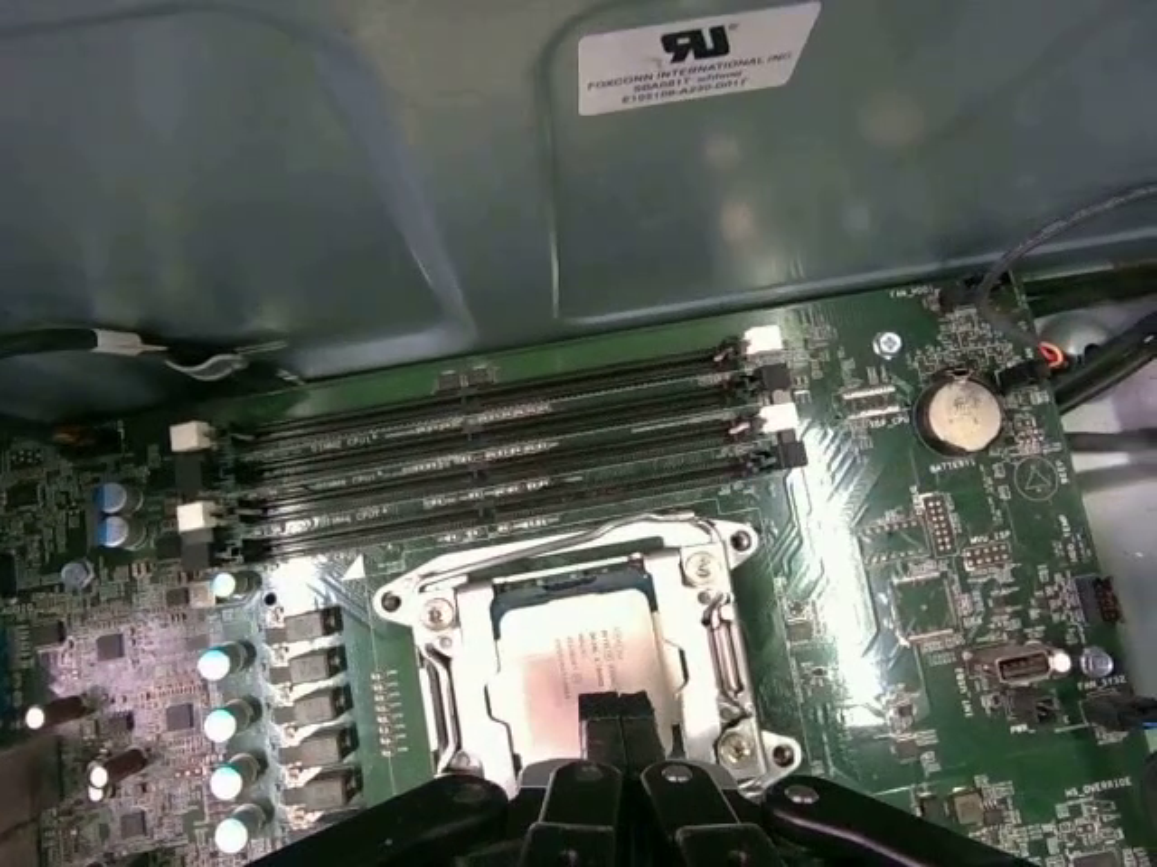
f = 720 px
Input: Grasp planning: width of the coin cell battery seen at (959, 412) (centimeters)? Tell me briefly.
Output: I'd say 2.2 cm.
Input: How far is the thin square silvery-grey metal-topped cpu seen at (583, 636) from where the picture was taken (centimeters)? Tell me briefly.
Output: 18.1 cm.
Input: Tell me the distance between the thin square silvery-grey metal-topped cpu seen at (583, 636) and the coin cell battery seen at (959, 412). Give it in centimeters. Tell me briefly.
Output: Best guess: 11.7 cm.
Input: Camera-to-coin cell battery seen at (959, 412) range (centimeters)? Tell me briefly.
Output: 19.3 cm or so.
